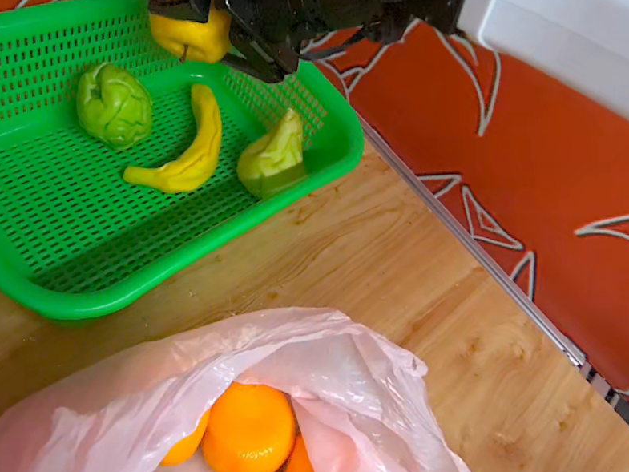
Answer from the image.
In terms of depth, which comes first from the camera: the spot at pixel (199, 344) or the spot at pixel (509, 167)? spot at pixel (199, 344)
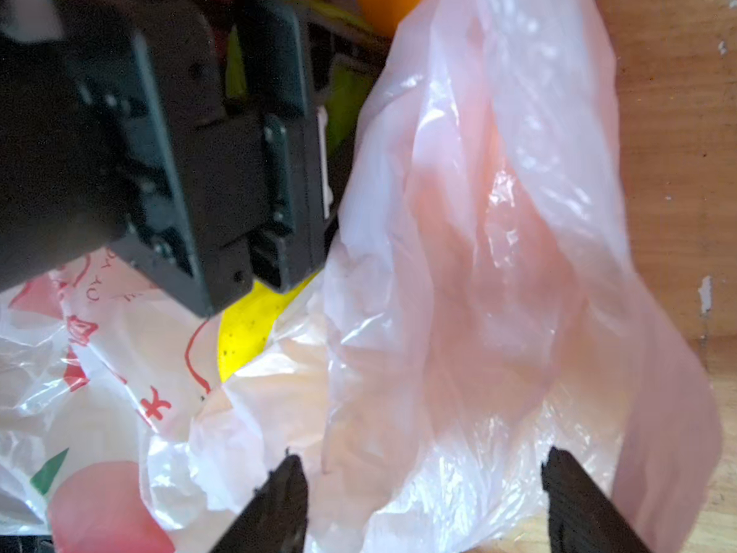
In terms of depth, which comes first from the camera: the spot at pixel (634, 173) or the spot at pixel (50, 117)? spot at pixel (50, 117)
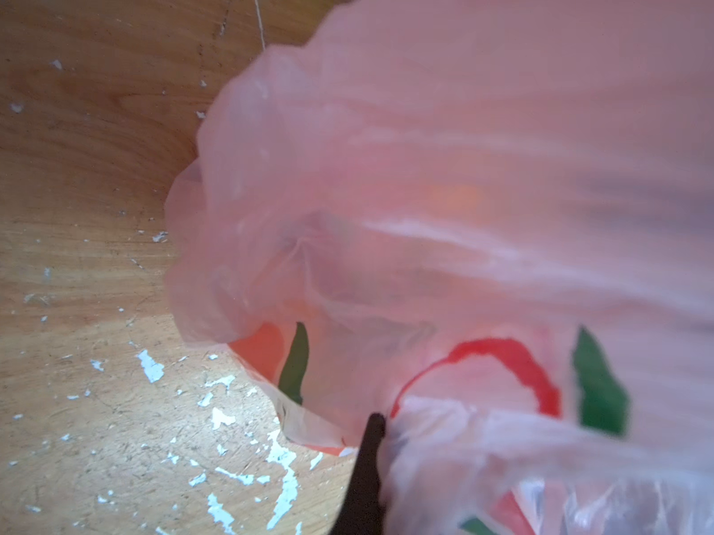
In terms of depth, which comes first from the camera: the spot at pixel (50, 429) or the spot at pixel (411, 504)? spot at pixel (411, 504)
